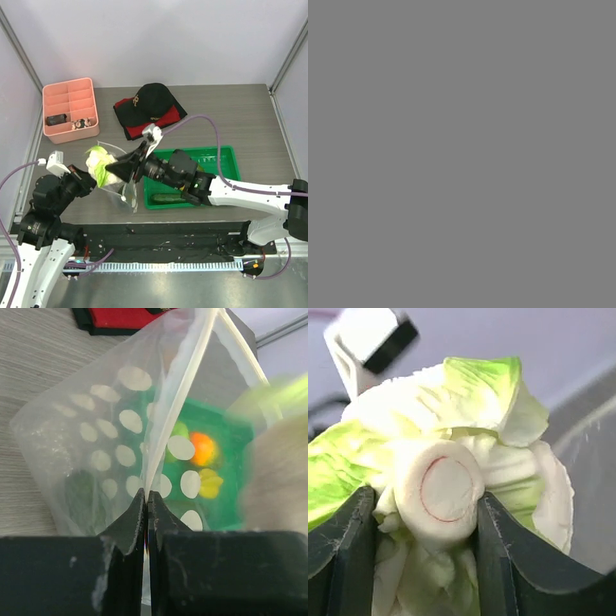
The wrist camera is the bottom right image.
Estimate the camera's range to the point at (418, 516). 0.121 m
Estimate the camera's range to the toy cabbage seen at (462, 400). 0.149 m
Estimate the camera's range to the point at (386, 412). 0.144 m
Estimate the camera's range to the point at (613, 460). 0.526 m
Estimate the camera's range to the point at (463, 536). 0.126 m
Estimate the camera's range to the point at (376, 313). 0.248 m
